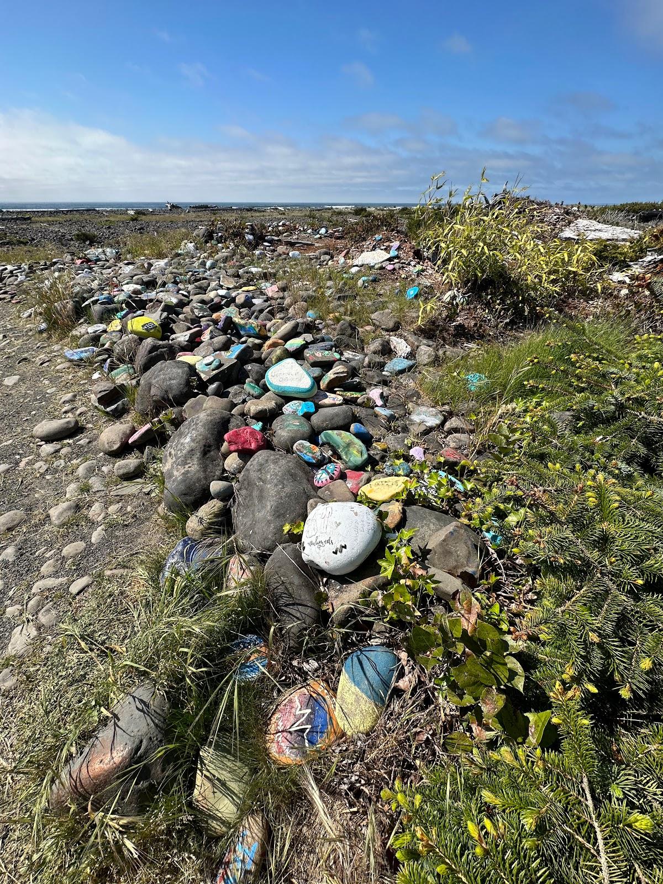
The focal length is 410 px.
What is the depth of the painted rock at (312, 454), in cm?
261.7
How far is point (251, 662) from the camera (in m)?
1.792
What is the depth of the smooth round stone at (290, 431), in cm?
274.8
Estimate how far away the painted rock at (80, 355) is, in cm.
438.3
